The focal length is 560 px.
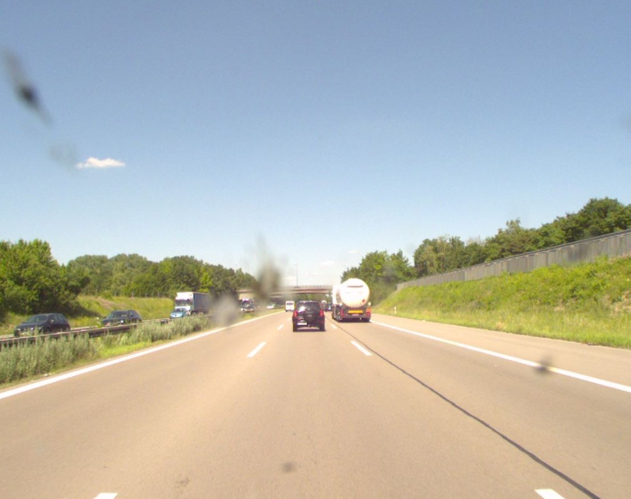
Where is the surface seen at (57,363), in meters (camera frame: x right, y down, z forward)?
(-6.74, 2.95, 14.08)

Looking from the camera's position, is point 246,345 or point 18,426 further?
point 246,345

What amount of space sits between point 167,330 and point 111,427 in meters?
19.0

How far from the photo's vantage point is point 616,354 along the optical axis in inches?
630

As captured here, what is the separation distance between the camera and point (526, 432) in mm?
6425

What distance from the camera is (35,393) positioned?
30.9 ft

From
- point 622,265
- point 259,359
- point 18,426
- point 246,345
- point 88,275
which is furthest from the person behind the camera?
point 88,275

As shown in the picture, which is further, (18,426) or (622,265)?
(622,265)

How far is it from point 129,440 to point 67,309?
68.6 m

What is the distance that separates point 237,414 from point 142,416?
1290 millimetres

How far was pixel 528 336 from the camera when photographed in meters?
24.2

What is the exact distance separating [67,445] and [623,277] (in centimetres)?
3066

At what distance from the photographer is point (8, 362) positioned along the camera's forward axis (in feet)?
37.7

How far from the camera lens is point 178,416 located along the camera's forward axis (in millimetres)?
7295

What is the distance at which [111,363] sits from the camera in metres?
14.5

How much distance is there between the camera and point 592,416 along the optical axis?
7.28 meters

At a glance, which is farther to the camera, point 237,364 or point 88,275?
point 88,275

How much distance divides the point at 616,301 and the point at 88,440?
2793 centimetres

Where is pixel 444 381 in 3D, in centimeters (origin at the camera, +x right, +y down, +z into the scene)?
(243, 250, 1049)

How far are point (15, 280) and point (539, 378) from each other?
2430 inches

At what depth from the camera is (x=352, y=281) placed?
42390 millimetres

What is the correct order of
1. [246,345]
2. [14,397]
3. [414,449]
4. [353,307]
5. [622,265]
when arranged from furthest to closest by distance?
[353,307] > [622,265] > [246,345] > [14,397] > [414,449]

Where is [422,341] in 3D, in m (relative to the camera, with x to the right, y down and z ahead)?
(4.15, 3.61, 21.93)
